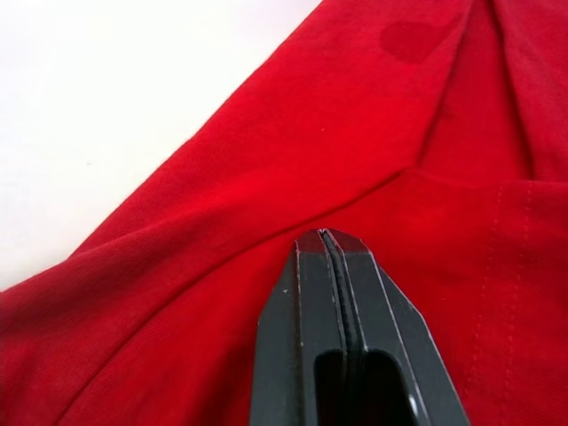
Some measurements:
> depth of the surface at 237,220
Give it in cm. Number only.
10.0
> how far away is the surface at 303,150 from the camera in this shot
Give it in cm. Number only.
11.5
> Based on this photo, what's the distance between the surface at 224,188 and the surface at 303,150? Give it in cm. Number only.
2.9
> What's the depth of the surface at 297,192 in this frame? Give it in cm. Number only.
10.6
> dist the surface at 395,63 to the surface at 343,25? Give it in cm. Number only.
3.0
